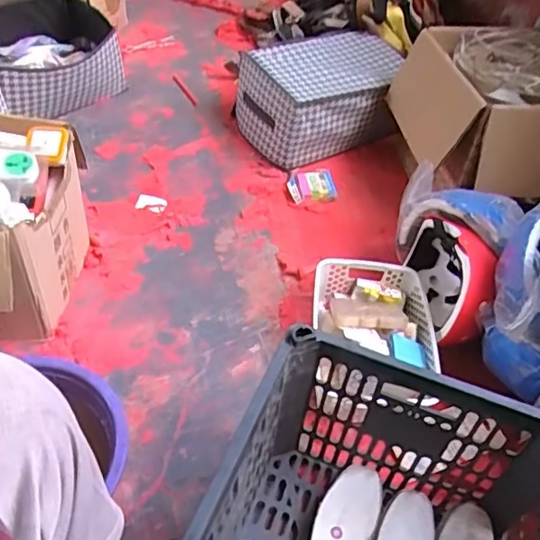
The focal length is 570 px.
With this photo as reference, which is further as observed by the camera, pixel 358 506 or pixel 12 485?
pixel 358 506

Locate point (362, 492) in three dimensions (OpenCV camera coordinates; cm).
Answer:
(12.5, 29.9, 77.0)

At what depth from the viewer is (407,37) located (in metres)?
1.551

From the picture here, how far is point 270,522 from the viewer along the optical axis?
2.568 feet

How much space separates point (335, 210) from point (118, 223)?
1.606ft

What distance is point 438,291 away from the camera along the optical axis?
110.6cm

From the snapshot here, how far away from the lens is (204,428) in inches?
34.68

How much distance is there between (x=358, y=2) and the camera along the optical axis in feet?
5.140

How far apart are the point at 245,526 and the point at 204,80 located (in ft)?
4.338

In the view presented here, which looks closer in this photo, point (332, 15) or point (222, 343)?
point (222, 343)

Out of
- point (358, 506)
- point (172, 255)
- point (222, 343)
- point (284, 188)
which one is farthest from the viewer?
point (284, 188)

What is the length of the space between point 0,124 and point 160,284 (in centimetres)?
39.3

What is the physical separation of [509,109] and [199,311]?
679 mm

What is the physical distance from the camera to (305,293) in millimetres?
1115

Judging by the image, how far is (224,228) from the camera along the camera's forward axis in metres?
1.242

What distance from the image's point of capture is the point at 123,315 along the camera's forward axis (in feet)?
3.424

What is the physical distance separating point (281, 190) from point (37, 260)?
0.633 meters

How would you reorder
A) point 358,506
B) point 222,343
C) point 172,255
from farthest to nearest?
1. point 172,255
2. point 222,343
3. point 358,506

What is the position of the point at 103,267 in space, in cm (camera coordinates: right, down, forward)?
(-32.4, -0.4, 111.3)

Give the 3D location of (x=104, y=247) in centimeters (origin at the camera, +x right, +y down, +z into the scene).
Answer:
(-33.6, -4.5, 116.1)

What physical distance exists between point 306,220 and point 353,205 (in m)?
0.138

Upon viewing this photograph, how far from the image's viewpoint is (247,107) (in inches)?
57.25

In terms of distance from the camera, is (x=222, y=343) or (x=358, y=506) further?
(x=222, y=343)
